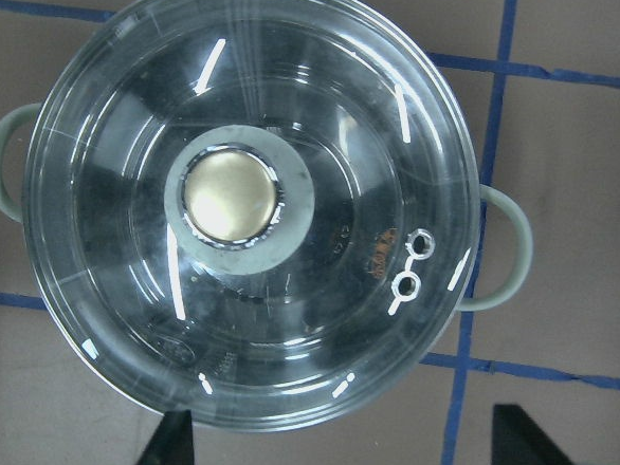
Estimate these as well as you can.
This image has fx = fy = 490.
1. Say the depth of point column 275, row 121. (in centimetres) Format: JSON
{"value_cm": 34.9}
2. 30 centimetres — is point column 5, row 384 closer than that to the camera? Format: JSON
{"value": false}
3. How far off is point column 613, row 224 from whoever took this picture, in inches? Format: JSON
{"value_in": 15.5}
